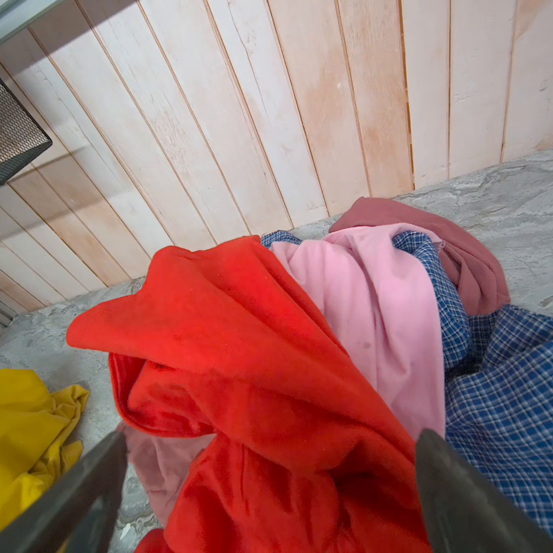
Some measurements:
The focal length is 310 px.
What is the Euclidean distance from the gripper fingertips to the blue checked garment at [513, 396]? -> roughly 16.2 centimeters
In which direction and by how much should the end effector translate sideways to align with the pink garment at [366, 283]? -> My estimate is 8.2 centimeters right.
I need to point straight at the red cloth at [301, 479]. How much left/right, how much up/down? -> Needs 1.6 centimeters right and 6.6 centimeters down to point at the red cloth at [301, 479].
What's the approach distance from the fingertips to the pink garment at [366, 283]? -> About 16.4 centimeters along the axis.
Along the gripper's forward direction, how far do the fingertips have left to the red cloth at [301, 479]? -> 3.0 centimeters from the fingertips.
